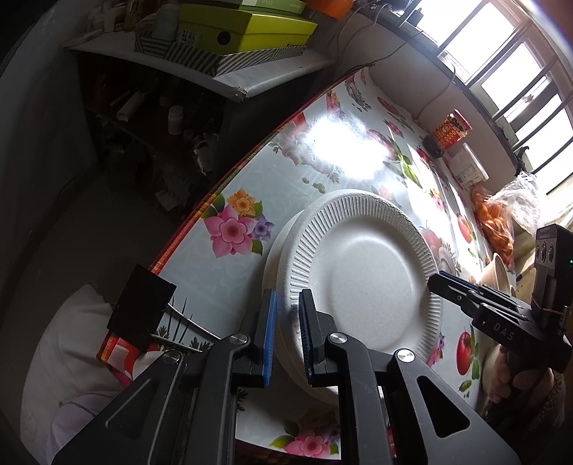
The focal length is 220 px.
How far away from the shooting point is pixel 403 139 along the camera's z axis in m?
0.373

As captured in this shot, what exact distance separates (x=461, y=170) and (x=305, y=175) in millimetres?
510

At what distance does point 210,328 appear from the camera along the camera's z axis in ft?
0.418

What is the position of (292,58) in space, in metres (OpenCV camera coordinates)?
(0.016, -0.417, 0.377)

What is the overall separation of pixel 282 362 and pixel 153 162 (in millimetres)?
899

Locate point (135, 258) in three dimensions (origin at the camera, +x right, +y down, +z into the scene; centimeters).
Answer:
(-54.9, 6.8, 67.5)

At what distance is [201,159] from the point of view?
0.486m

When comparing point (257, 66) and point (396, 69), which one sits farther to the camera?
point (396, 69)

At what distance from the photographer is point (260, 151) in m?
0.186

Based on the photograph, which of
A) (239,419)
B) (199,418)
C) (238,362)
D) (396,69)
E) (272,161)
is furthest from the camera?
(396,69)

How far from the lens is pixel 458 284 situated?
154mm

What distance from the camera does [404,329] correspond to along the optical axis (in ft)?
0.515

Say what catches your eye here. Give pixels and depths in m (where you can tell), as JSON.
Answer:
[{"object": "white bowl", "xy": [501, 271]}, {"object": "white ribbed foam plate", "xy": [362, 279], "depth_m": 0.163}]

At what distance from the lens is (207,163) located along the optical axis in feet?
1.596

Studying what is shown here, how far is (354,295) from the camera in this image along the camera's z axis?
0.512ft

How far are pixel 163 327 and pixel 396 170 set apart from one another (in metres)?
0.347

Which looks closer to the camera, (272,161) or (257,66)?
(272,161)

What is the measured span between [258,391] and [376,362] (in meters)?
0.093
